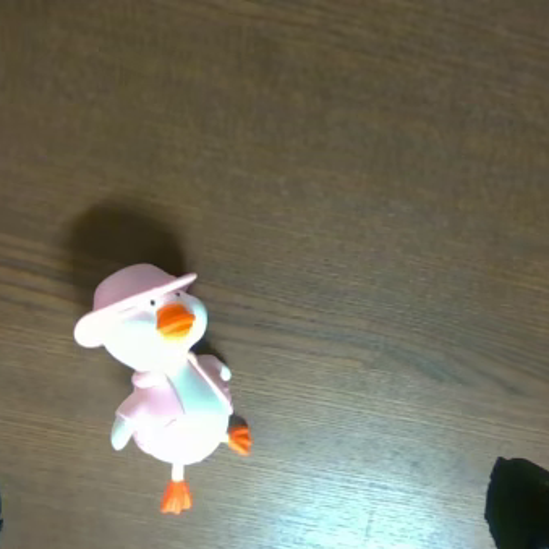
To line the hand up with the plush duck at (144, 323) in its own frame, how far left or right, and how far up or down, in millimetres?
You'd move 50 mm to the left and 47 mm down.
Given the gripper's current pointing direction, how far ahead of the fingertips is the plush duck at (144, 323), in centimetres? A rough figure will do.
That'd be 15 cm.
